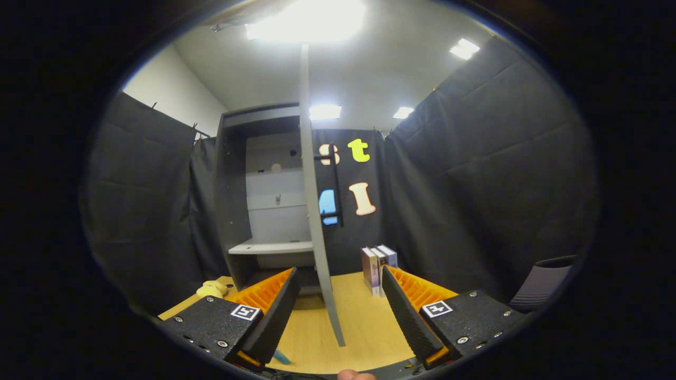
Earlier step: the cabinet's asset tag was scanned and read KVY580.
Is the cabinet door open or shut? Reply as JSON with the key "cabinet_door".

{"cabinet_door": "open"}

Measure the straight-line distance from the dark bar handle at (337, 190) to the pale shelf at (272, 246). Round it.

83 cm

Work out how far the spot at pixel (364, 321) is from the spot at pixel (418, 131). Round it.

128 cm

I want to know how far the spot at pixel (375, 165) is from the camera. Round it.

148 cm

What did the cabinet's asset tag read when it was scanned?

KVY580

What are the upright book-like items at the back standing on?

The wooden table

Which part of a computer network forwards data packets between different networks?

A router

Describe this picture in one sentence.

A wide-angle view over a gripper's black and orange fingers shows a cabinet on a wooden table, with dark curtains around it and colourful letters hanging behind.

